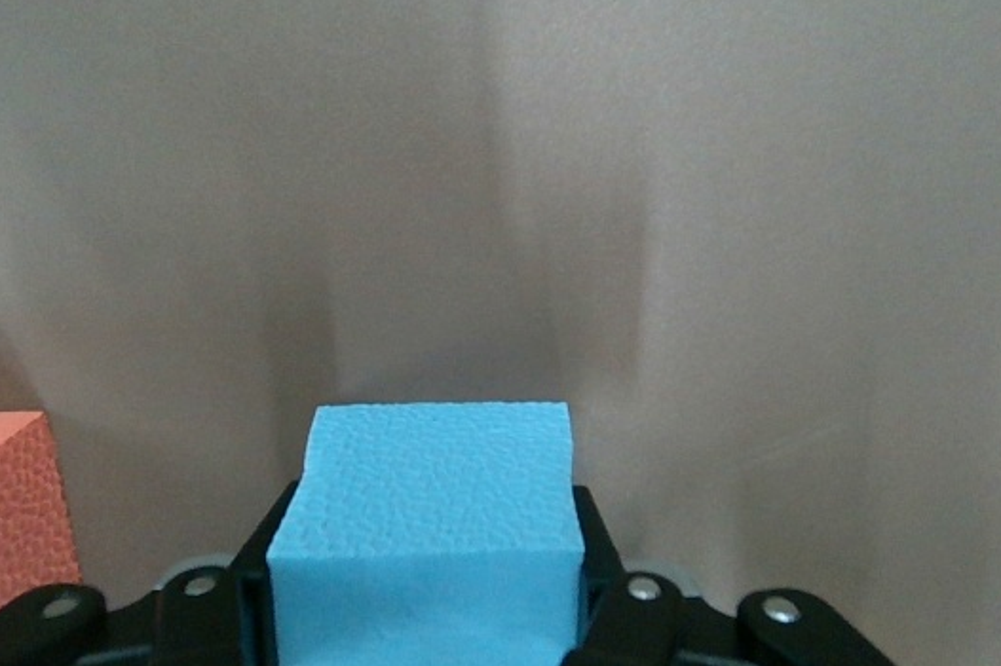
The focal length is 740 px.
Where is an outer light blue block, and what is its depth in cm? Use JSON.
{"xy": [426, 555], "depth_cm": 12.5}
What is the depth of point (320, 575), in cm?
12.3
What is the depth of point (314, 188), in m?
0.165
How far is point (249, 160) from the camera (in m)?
0.164
